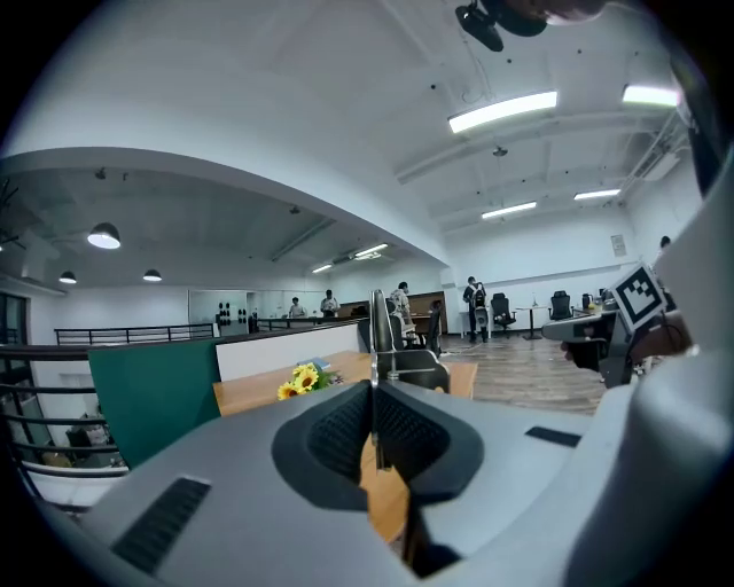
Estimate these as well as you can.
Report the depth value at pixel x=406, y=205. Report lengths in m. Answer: ~2.980 m.
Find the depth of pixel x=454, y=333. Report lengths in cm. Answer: ~480.2 cm.
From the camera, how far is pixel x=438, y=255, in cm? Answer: ~406.0 cm.
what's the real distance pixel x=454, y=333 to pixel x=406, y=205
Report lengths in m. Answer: ~3.863 m.
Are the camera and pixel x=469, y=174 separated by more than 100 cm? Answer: Yes.
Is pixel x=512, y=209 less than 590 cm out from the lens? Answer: Yes.
